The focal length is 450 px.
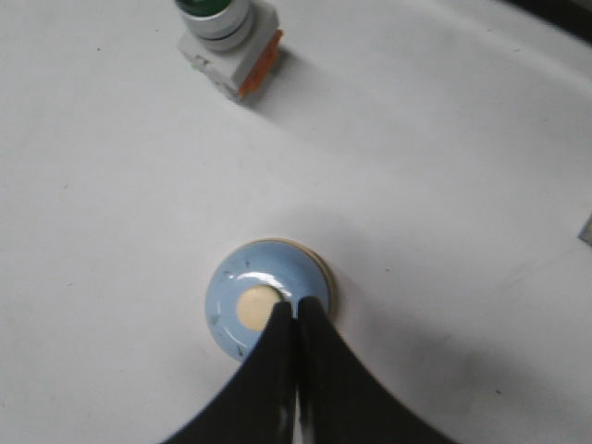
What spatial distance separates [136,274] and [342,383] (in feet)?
0.623

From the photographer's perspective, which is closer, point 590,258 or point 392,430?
point 392,430

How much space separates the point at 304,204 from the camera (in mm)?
240

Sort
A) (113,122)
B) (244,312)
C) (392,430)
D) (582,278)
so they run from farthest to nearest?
(113,122)
(582,278)
(244,312)
(392,430)

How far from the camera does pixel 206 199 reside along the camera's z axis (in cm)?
24.4

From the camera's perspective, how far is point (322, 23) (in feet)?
0.811

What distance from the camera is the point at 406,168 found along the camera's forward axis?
23.8 cm

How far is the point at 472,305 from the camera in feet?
0.755

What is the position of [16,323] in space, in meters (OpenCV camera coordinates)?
(-0.147, 0.060, 0.245)

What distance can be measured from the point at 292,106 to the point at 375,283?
103 mm

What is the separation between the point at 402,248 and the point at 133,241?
0.142m

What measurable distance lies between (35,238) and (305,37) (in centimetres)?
18.2

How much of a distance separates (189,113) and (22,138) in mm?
93

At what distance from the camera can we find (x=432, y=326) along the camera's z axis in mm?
230

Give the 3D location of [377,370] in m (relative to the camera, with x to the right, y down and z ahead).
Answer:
(0.043, 0.080, 0.230)

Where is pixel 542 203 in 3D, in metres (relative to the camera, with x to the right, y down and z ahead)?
(0.126, -0.004, 0.232)

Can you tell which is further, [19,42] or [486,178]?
[19,42]

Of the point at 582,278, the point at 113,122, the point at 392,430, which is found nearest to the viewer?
the point at 392,430

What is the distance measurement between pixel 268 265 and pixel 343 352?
4.61 inches

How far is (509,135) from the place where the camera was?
23.6 centimetres

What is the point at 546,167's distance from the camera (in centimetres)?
23.3

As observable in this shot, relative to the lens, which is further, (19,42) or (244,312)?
(19,42)

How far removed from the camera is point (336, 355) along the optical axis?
0.085 metres
